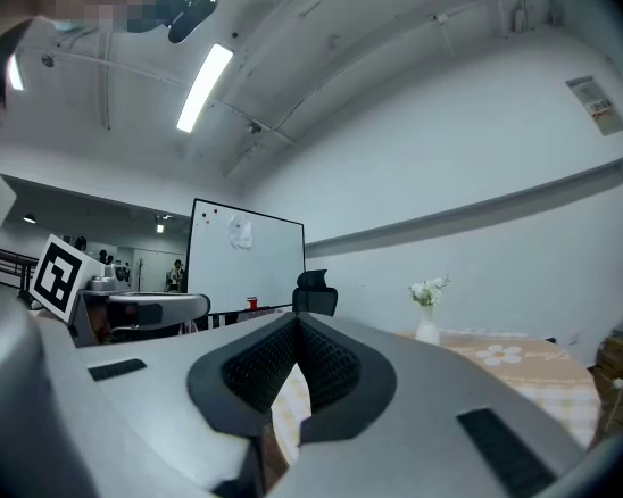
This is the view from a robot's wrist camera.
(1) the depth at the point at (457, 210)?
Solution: 104.9cm
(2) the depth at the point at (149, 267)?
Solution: 393.8cm
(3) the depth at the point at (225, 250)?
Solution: 128.6cm
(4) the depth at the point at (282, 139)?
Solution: 225.3cm
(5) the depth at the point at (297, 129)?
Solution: 206.9cm
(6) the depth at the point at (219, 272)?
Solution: 123.2cm
